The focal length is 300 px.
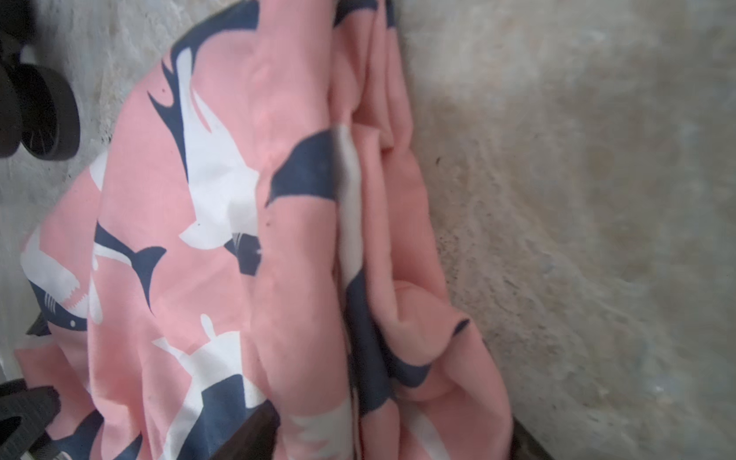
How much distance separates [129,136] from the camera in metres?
0.144

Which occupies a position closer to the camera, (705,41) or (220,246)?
(705,41)

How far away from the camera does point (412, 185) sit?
3.62 inches

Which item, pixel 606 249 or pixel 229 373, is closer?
pixel 606 249

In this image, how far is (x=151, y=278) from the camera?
149mm

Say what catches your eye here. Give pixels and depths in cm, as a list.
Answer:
- suitcase wheels [35, 115]: 19.5 cm

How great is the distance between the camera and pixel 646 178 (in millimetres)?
70

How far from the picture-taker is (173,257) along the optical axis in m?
0.140

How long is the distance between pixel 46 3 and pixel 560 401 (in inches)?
13.85

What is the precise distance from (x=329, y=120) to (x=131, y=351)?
0.179m

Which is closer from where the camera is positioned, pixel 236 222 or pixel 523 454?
pixel 523 454

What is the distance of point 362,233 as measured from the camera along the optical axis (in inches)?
3.14

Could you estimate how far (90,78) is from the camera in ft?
0.646

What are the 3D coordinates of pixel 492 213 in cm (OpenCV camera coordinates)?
(3.7, -0.4, 8.7)

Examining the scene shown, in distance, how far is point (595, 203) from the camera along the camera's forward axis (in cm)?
7.5

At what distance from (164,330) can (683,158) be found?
203mm

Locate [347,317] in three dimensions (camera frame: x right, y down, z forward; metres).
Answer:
(-0.006, 0.022, 0.079)

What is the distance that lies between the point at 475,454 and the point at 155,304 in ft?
0.511
